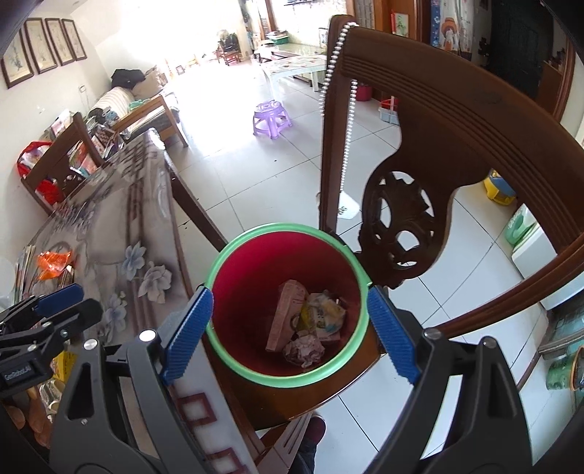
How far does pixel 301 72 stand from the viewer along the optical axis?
1520 mm

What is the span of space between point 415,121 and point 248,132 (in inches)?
71.25

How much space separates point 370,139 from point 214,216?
1.228 meters

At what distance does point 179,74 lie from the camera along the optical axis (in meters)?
3.975

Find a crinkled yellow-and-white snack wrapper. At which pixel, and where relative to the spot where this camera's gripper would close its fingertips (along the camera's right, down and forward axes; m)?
[323,314], offset (0.066, 0.138, 0.305)

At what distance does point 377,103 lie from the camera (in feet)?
5.909

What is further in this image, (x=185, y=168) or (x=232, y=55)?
(x=232, y=55)

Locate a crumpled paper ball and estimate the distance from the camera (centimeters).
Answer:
(303, 350), 36.5 centimeters

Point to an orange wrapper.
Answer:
(52, 263)

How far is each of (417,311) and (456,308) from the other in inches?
8.36

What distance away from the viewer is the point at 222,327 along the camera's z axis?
323mm

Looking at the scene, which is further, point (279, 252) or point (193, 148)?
point (193, 148)

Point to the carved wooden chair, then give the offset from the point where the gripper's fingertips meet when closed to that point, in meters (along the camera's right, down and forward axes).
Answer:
[438,120], offset (0.155, -0.151, 0.050)

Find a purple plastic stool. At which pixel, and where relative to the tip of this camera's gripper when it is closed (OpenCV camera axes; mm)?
[272, 118], offset (-142, -892, 1468)

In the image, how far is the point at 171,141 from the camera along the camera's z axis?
75.68 inches

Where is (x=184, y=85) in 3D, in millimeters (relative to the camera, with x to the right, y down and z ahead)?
(-2032, -2739, 3311)

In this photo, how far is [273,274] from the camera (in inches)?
17.99

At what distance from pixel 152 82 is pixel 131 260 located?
129.30 inches

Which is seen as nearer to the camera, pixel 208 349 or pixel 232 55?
pixel 208 349

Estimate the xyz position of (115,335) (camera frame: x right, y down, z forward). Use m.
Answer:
(-0.243, 0.150, 0.215)

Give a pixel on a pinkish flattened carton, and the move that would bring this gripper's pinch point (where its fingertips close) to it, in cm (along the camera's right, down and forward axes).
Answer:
(285, 314), offset (-1.1, 14.0, 31.1)

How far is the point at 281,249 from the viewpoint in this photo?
1.301ft

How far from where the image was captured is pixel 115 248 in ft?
0.993
